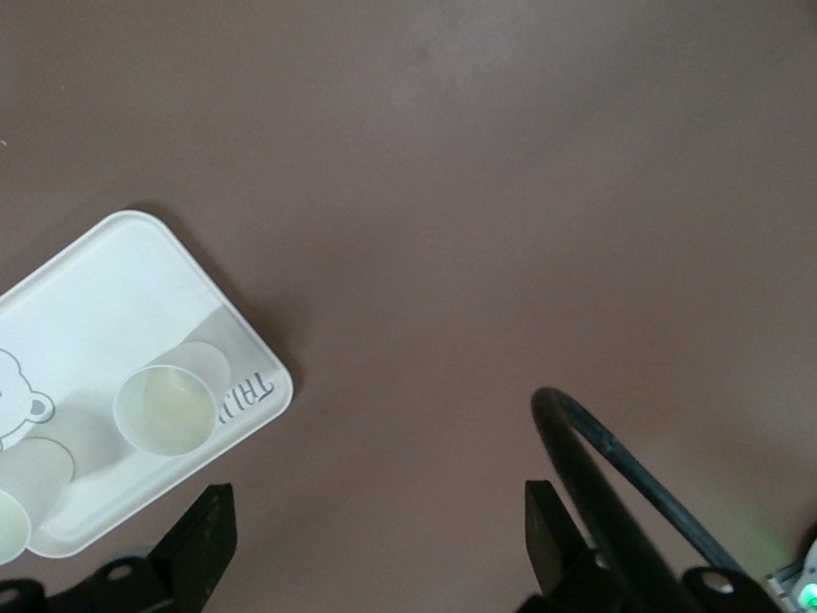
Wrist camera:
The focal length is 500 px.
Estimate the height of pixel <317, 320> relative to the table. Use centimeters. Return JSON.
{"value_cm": 0.0}

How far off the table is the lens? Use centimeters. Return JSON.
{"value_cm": 43.2}

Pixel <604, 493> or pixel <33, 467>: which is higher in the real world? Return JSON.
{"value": "pixel <604, 493>"}

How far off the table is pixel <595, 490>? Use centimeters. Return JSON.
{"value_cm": 35.3}

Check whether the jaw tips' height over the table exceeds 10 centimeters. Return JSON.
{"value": true}

